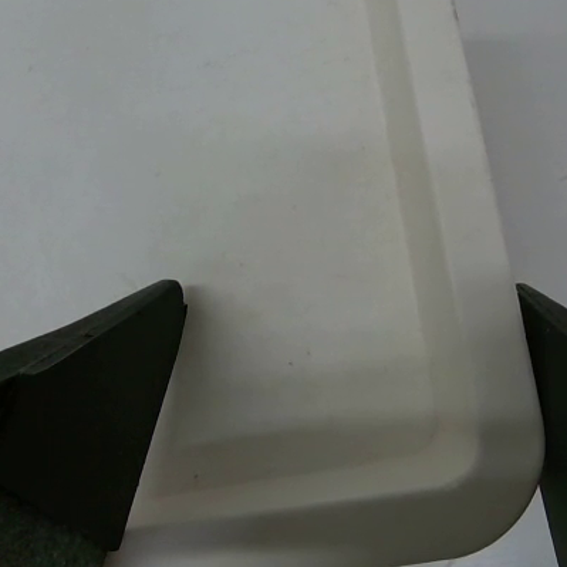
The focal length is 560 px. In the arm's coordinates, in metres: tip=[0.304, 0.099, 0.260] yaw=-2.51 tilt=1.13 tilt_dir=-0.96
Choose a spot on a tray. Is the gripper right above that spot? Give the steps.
Tray: at (199, 87)
Going straight down, the gripper lands at: (340, 299)
Error right in the picture ~ -0.043 m
Error up in the picture ~ 0.063 m
Picture right, in the arm's axes = (cos(yaw), sin(yaw)) = (cos(-2.51), sin(-2.51)) = (-0.807, -0.590)
Picture up, in the arm's axes = (-sin(yaw), cos(yaw)) = (0.590, -0.807)
Move = error right * picture right + error up * picture up = -0.043 * (-0.807, -0.590) + 0.063 * (0.590, -0.807) = (0.072, -0.025) m
Goal = tip + move = (0.304, 0.099) + (0.072, -0.025) = (0.376, 0.074) m
Length of the move = sqrt(0.072**2 + (-0.025)**2) = 0.076 m
Lined up (within 0.02 m)? 0.076 >= 0.02, so no
